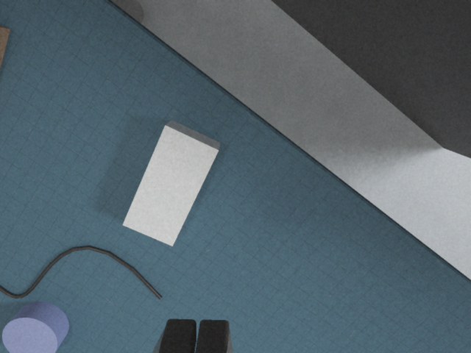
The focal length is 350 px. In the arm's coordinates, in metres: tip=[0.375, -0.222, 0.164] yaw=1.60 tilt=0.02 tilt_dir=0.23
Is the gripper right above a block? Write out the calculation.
Block: at (171, 182)
Spot straight below the gripper: (223, 156)
Gap right in the picture ≈ -0.040 m
Gap up in the picture ≈ -0.016 m
Picture right, in the arm's axes = (cos(yaw), sin(yaw)) = (cos(1.60), sin(1.60)) = (-0.029, 1.000)
Picture up, in the arm's axes = (-sin(yaw), cos(yaw)) = (-1.000, -0.029)
Move = gap right × picture right + gap up × picture up = -0.040 × (-0.029, 1.000) + (-0.016) × (-1.000, -0.029) = (0.017, -0.040) m
Target = tip + move = (0.375, -0.222) + (0.017, -0.040) = (0.392, -0.262) m
Length of the move = √(0.017² + (-0.040)²) = 0.043 m
Lined up (within 0.02 m)? 0.043 ≥ 0.02, so no
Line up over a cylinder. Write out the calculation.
Cylinder: at (36, 329)
Spot straight below the gripper: (223, 156)
Gap right in the picture ≈ -0.177 m
Gap up in the picture ≈ -0.169 m
Picture right, in the arm's axes = (cos(yaw), sin(yaw)) = (cos(1.60), sin(1.60)) = (-0.029, 1.000)
Picture up, in the arm's axes = (-sin(yaw), cos(yaw)) = (-1.000, -0.029)
Move = gap right × picture right + gap up × picture up = -0.177 × (-0.029, 1.000) + (-0.169) × (-1.000, -0.029) = (0.174, -0.172) m
Target = tip + move = (0.375, -0.222) + (0.174, -0.172) = (0.549, -0.394) m
Length of the move = √(0.174² + (-0.172)²) = 0.245 m
Lined up already (within 0.02 m)? 0.245 ≥ 0.02, so no
